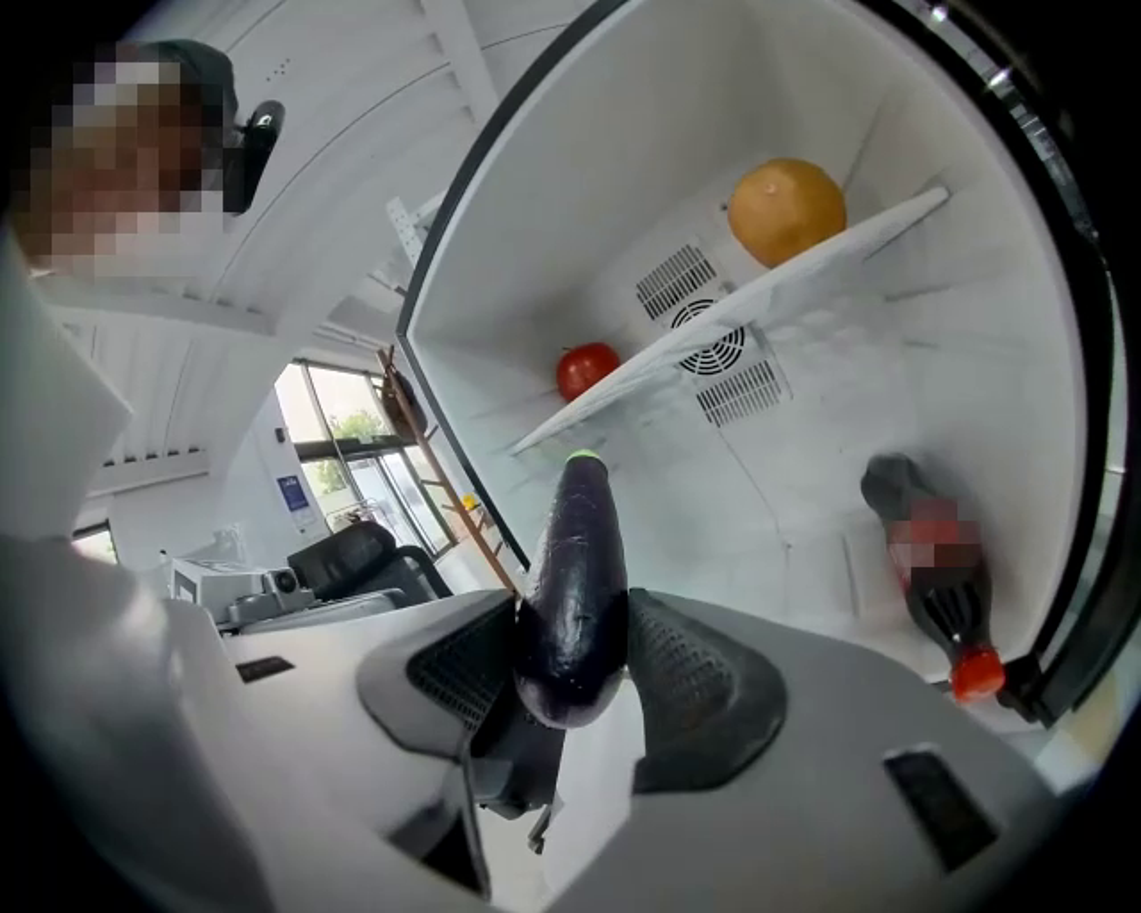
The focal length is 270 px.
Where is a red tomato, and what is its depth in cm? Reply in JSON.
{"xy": [585, 371], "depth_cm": 29.1}
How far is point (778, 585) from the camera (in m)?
0.223
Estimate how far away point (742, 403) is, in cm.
26.5
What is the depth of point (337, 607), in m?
0.102
